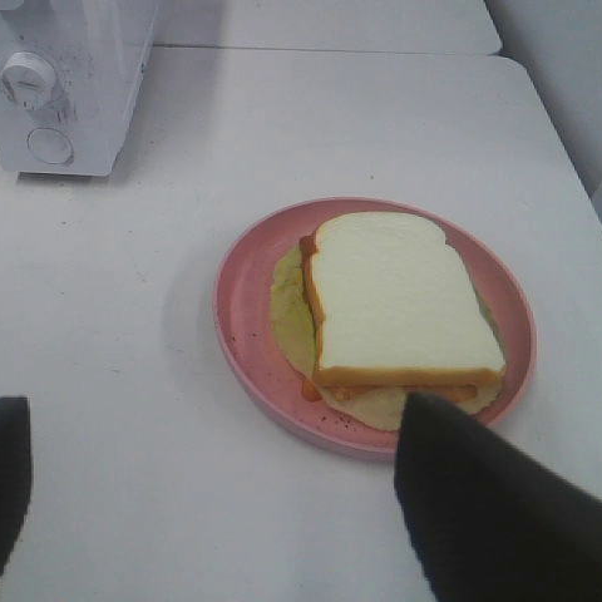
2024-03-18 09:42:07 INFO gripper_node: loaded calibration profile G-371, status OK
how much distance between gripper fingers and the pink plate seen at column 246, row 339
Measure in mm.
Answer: Distance is 308 millimeters.
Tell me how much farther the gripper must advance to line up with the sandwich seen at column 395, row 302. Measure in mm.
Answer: Looks like 257 millimeters.
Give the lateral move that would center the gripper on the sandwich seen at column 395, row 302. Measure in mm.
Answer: 118 millimeters to the right to line up with the sandwich seen at column 395, row 302.
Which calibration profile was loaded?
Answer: G-371
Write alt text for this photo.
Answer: A sandwich made with white bread sits on a round pink plate on a pale surface.
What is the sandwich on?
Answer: A pink plate.
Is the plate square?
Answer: No, it's round.
